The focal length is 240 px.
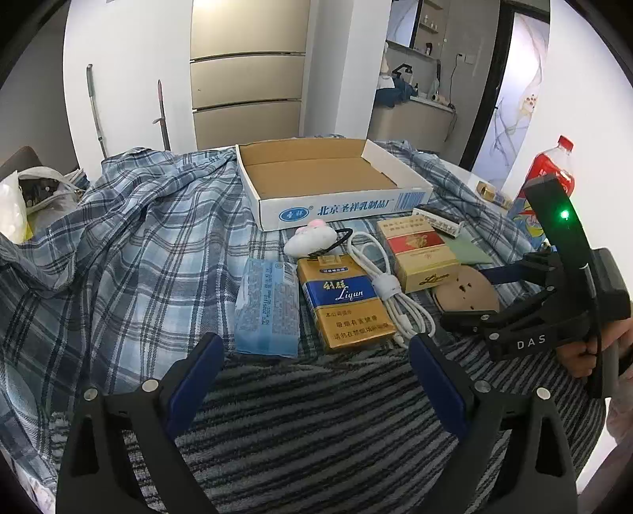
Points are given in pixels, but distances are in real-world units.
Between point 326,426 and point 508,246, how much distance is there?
32.8 cm

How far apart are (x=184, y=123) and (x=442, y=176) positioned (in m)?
1.541

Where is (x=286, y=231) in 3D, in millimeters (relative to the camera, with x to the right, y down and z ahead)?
(-32, -38, 257)

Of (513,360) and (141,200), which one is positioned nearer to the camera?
(513,360)

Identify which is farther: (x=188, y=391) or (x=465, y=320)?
(x=465, y=320)

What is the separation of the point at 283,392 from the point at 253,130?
1183 mm

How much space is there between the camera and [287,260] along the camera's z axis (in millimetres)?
229

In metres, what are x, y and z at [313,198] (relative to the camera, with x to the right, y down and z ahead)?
(-0.003, -0.069, 0.238)

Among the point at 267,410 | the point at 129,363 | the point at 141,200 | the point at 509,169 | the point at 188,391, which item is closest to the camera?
the point at 188,391

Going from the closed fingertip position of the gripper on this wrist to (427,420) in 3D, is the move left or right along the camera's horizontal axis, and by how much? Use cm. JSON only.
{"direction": "right", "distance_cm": 6.6}

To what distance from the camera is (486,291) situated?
7.99 inches

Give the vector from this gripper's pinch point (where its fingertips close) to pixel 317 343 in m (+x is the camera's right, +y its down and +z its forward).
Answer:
(0.001, 0.022, 0.044)

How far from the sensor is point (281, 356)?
0.488 ft

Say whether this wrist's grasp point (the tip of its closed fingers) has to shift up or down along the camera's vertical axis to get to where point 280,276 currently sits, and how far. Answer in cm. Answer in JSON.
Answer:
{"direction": "up", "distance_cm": 2.7}

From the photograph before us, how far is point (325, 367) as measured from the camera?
139 mm

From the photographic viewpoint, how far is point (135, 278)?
19.2 centimetres

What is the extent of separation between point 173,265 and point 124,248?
7.4cm

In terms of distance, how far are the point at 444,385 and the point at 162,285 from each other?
0.727 feet

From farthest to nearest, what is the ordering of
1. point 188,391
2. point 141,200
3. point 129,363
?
1. point 141,200
2. point 129,363
3. point 188,391

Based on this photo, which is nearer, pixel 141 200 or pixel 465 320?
pixel 465 320

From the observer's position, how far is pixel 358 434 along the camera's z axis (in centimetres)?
10.4

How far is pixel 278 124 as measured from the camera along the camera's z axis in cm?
103.8

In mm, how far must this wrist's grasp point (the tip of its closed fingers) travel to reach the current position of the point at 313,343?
49

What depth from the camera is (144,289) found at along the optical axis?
0.568 ft

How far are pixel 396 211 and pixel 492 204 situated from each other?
0.297 metres

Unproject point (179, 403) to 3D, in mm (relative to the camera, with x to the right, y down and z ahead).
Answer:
(-45, 45, 62)

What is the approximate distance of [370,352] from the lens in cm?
15.9
